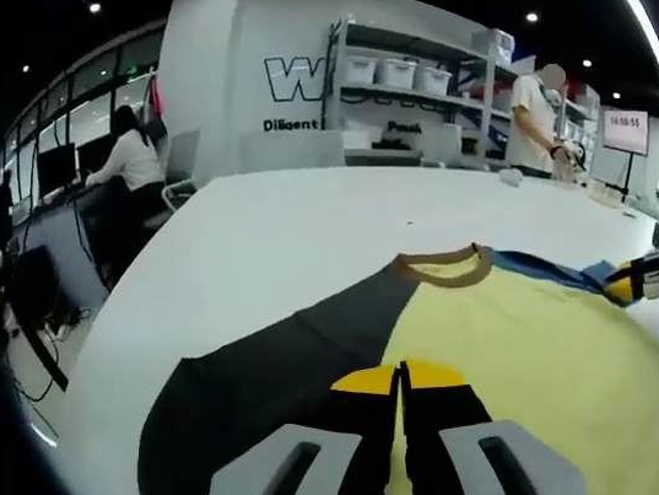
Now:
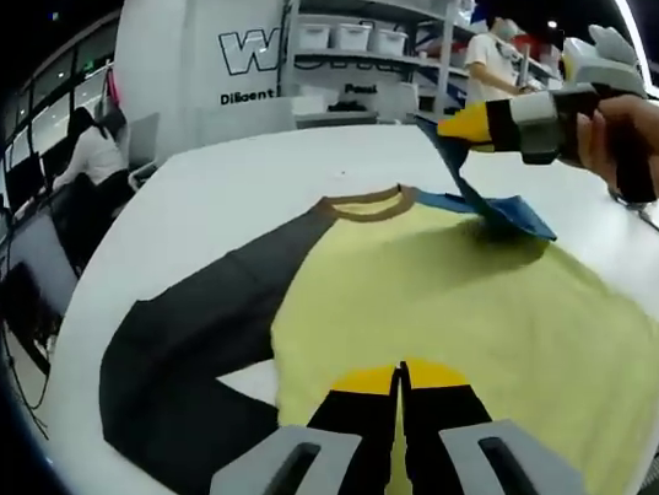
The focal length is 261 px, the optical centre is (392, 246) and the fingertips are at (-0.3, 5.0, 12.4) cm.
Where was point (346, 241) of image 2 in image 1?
[434, 309]
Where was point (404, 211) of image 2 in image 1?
[484, 276]
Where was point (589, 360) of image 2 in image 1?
[650, 422]
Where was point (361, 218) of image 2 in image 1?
[444, 282]
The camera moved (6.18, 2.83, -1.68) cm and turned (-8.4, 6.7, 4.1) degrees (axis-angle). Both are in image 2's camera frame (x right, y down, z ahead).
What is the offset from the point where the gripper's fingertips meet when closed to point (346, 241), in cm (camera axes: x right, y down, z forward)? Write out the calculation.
In image 1: (434, 309)
Lens distortion: small
With the camera's turn undone = (434, 309) rotated by (8.4, -6.7, -4.1) degrees = (405, 267)
Parallax in x = 405 − 346 = 59 px
Pixels from centre = 405 − 392 = 13 px
Depth = (focal length × move right − pixels from centre × move ahead) ÷ parallax = (261 × 6.18 − 13 × (-1.68)) ÷ 59 = (1612.98 − (-21.84)) ÷ 59 = 1634.82 ÷ 59 = 27.7 cm
Right of the camera = (x − centre x) × depth ÷ focal length = (346 − 392) × 27.7 ÷ 261 = -4.9 cm
Down from the camera = (y − centre y) × depth ÷ focal length = (241 − 246) × 27.7 ÷ 261 = -0.5 cm
Offset = (right, down, depth) − fingertips = (-4.9, -0.5, 27.7) − (-0.3, 5.0, 12.4) = (-4.6, -5.5, 15.3) cm
Between the fingers? no
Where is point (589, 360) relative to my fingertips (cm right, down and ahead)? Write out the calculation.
In image 1: (650, 422)
Lens distortion: too large to triangulate
Depth ≈ 15.5 cm
Right of the camera ≈ 16.4 cm
Down from the camera ≈ 9.4 cm
Offset = (right, down, depth) − fingertips = (16.4, 9.4, 15.5) − (-0.3, 5.0, 12.4) = (16.7, 4.4, 3.1) cm
Between the fingers? no
